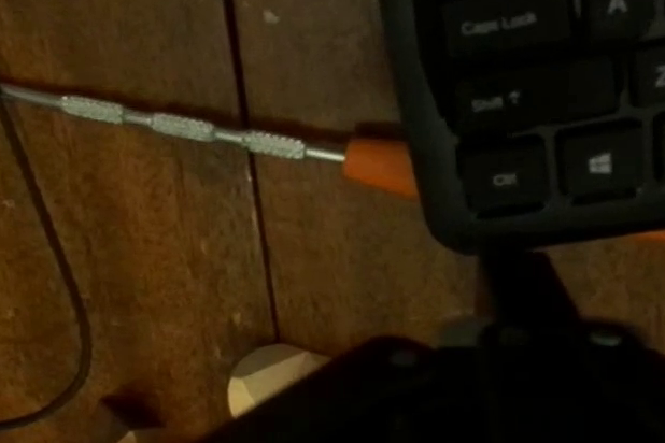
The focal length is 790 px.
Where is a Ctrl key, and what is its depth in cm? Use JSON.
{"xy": [501, 170], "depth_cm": 20.0}
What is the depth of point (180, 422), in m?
0.277
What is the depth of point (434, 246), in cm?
24.1
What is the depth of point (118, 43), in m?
0.226
